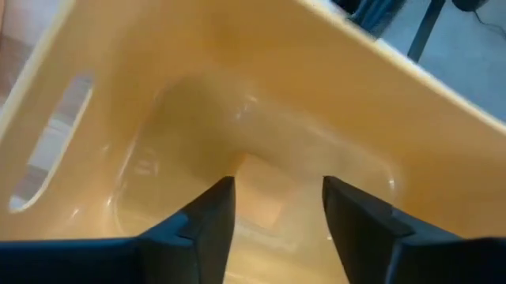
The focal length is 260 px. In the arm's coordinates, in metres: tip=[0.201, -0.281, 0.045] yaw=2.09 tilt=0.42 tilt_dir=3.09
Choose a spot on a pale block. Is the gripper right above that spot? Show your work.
Pale block: pixel (261, 200)
Going straight down, the gripper lands at: (257, 172)
Offset right in the image ≈ 0.002 m
Offset up in the image ≈ -0.017 m
Image right, in the arm's axes = (cos(yaw), sin(yaw)) = (cos(2.09), sin(2.09)) = (-0.496, 0.868)
Image up, in the arm's axes = (-sin(yaw), cos(yaw)) = (-0.868, -0.496)
Move = offset right × image right + offset up × image up = 0.002 × (-0.496, 0.868) + (-0.017) × (-0.868, -0.496) = (0.014, 0.010) m
Goal = tip + move = (0.201, -0.281) + (0.014, 0.010) = (0.215, -0.271) m
Distance to move = √(0.014² + 0.010²) = 0.017 m
Lined up (within 0.02 m)? 0.017 < 0.02, so yes
